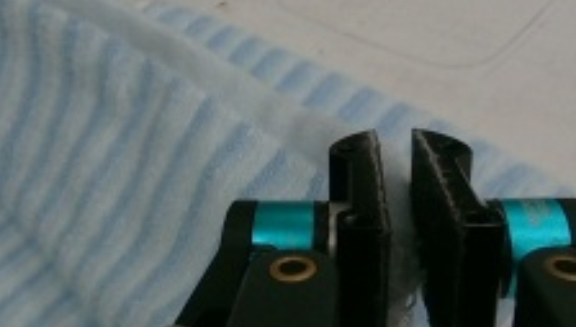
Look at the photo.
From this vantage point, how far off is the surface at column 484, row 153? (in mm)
Estimated at 218mm.
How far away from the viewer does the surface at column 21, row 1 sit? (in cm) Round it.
22cm from the camera.
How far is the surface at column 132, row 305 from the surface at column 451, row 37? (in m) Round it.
Straight line: 0.19m.
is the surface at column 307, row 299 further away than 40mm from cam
Yes.
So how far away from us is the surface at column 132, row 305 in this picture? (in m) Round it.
Roughly 0.20m from the viewpoint.
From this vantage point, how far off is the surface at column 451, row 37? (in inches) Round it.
It's 11in away.
